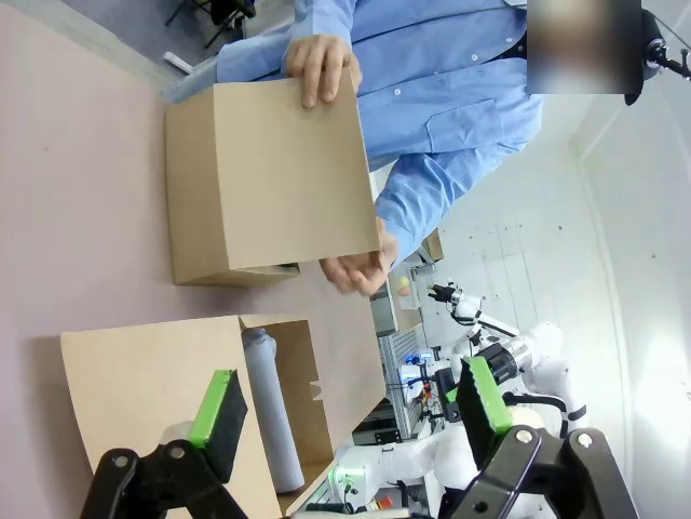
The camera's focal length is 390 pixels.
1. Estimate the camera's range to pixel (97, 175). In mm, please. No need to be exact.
344
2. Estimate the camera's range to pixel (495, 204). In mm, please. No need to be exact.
3669
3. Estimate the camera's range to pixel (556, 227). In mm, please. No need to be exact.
3439
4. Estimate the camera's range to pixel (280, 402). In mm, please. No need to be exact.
437
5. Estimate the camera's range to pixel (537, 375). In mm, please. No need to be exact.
836
